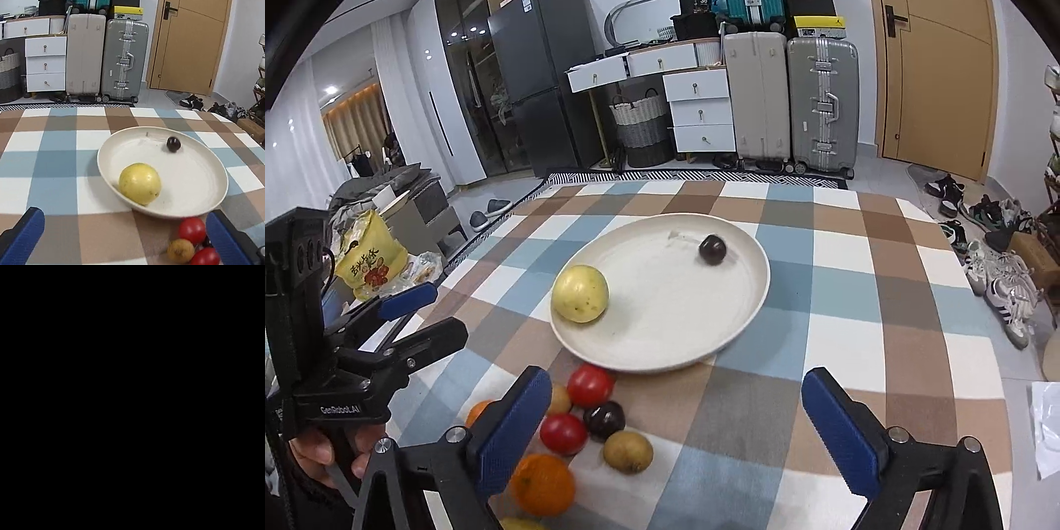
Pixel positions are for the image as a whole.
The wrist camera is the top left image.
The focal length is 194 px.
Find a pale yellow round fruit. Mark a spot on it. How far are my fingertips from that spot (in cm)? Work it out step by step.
Where the fingertips would meet: at (124, 202), depth ~ 13.1 cm
Pale yellow round fruit: at (140, 184), depth ~ 21.6 cm
Ahead = object depth - fingertip depth = 21.6 - 13.1 = 8.5 cm
Right of the fingertips ~ 1.8 cm
Down from the fingertips ~ 0.1 cm
Distance = sqrt(ahead**2 + right**2 + down**2) = sqrt(8.5**2 + 1.8**2 + 0.1**2) = 8.7 cm
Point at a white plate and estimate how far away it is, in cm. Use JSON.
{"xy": [193, 182], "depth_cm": 28.1}
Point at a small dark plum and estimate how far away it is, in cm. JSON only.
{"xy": [174, 144], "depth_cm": 32.9}
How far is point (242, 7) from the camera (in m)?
1.47
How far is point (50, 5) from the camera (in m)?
1.12
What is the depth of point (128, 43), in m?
1.37
